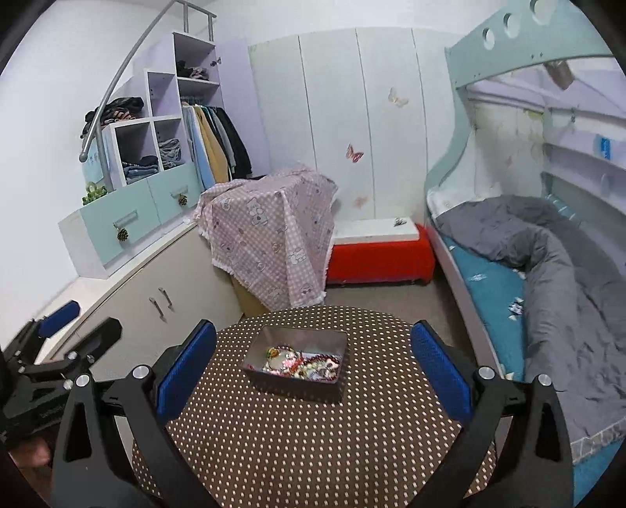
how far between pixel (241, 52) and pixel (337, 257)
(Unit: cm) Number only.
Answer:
160.4
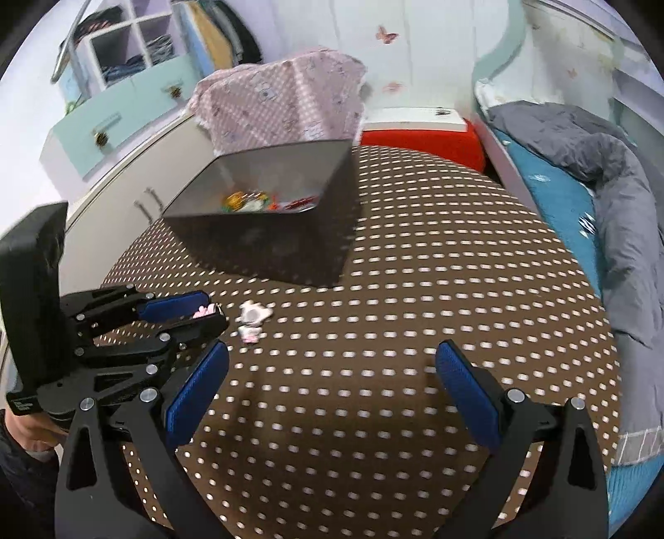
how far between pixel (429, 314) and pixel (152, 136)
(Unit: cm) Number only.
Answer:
102.1
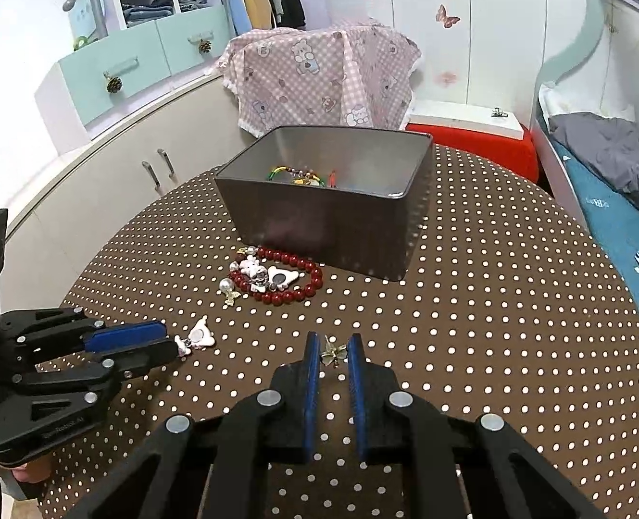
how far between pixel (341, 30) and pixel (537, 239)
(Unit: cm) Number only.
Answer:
90.0
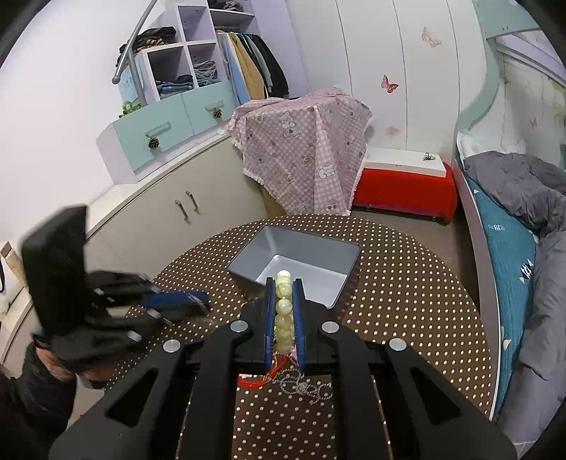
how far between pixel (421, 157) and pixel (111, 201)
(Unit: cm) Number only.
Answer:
173.9
